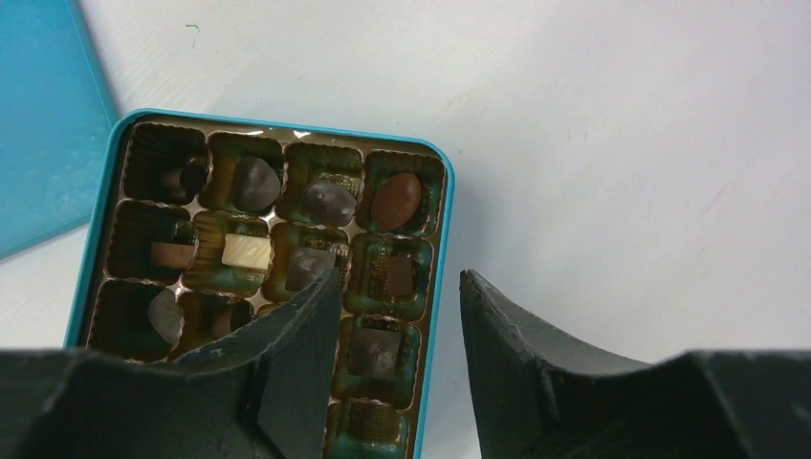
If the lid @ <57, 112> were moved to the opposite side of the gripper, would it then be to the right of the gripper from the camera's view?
Yes

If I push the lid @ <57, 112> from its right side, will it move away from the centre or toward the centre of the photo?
Away from the centre

